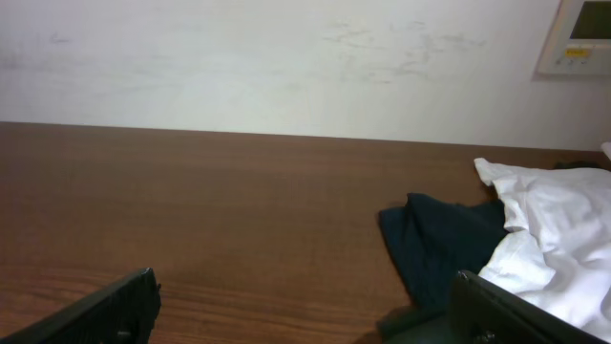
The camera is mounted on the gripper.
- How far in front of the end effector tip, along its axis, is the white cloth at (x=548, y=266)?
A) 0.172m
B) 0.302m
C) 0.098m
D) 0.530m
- A) 0.172m
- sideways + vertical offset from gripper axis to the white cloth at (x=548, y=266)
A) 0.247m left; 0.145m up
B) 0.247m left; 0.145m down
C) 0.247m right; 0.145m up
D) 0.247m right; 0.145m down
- D) 0.247m right; 0.145m down
